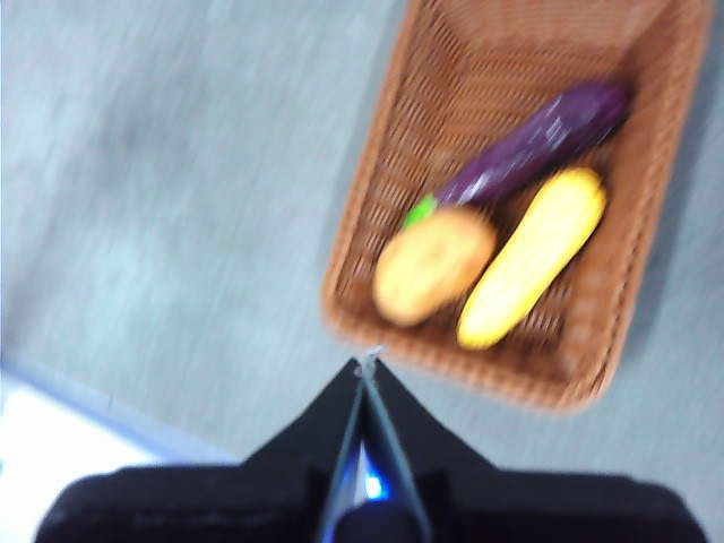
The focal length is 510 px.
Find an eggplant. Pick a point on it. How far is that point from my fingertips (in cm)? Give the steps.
Where the fingertips would meet: pixel (370, 368), depth ≈ 13.4 cm
Eggplant: pixel (579, 118), depth ≈ 33.5 cm
Forward = object depth - fingertip depth = 33.5 - 13.4 = 20.1 cm
Right of the fingertips ≈ 13.6 cm
Down from the fingertips ≈ -12.5 cm
Straight-line distance = √(forward² + right² + down²) = √(20.1² + 13.6² + (-12.5)²) = 27.3 cm
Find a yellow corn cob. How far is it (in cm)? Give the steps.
Position in the image: (563, 214)
Edges: (507, 244), (555, 276)
Apparent size = √((555 - 507)² + (276 - 244)²) = 58 px
True size ≈ 3.7 cm
Depth = focal length · true size / apparent size = 510 · 3.7 / 58 = 32.5 cm
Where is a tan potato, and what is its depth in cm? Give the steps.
Position in the image: (433, 260)
Edges: (375, 300), (489, 223)
Apparent size = √((489 - 375)² + (300 - 223)²) = 138 px
True size ≈ 9.6 cm
Depth = focal length · true size / apparent size = 510 · 9.6 / 138 = 35.5 cm
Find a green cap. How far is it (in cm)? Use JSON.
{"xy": [425, 206], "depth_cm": 38.1}
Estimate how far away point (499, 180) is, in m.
0.354
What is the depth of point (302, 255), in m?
0.448
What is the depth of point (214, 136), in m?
0.503
